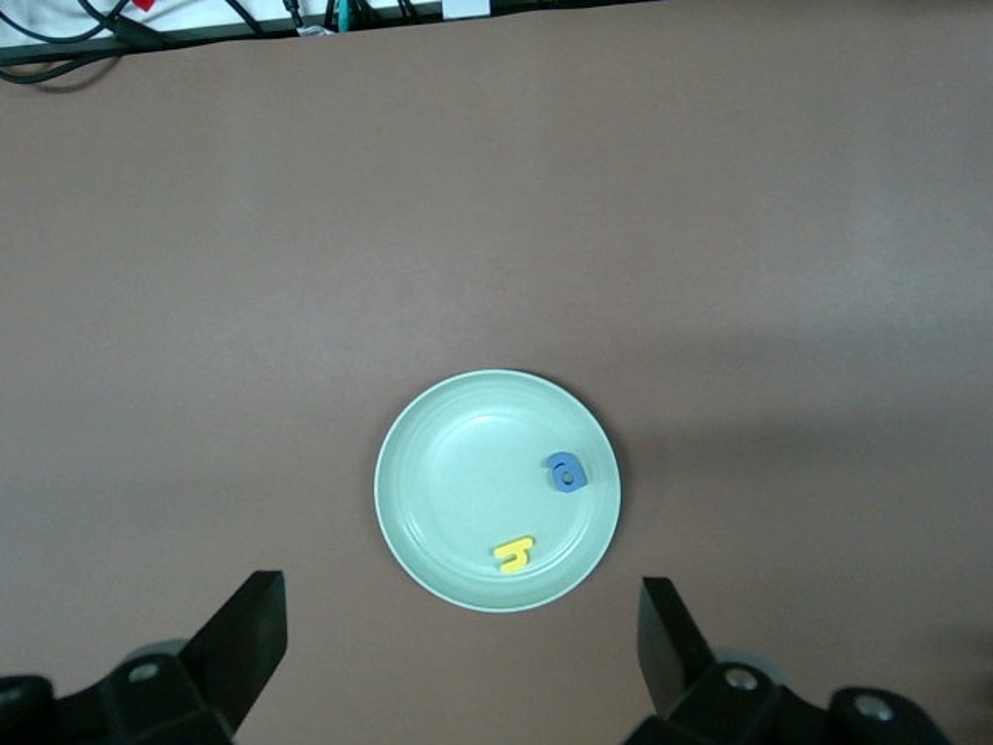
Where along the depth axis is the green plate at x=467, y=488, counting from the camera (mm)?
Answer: 510 millimeters
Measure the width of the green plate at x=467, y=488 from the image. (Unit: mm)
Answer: 199 millimeters
